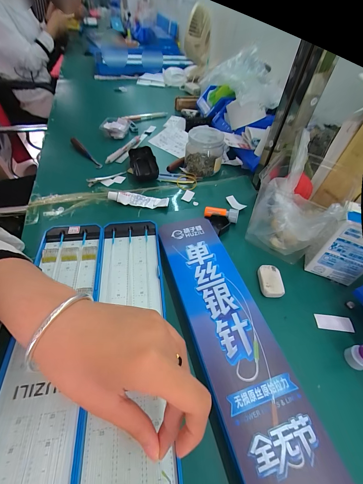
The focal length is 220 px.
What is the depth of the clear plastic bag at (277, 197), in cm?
35.0
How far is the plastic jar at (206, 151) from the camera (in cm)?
48.1
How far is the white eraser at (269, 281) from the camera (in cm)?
32.0
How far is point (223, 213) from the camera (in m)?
0.384
